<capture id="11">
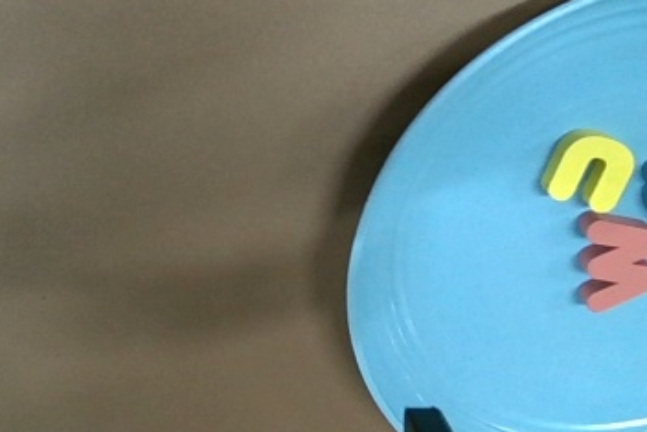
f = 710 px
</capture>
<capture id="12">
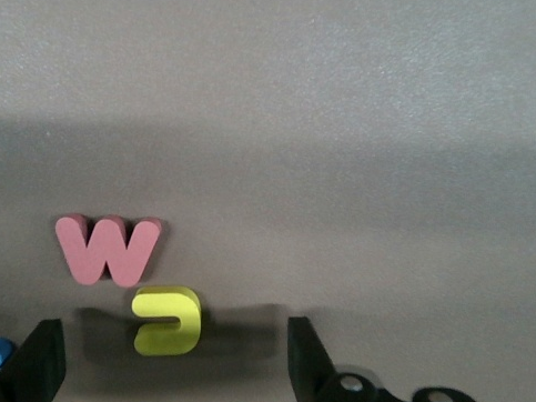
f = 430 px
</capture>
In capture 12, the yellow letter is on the left.
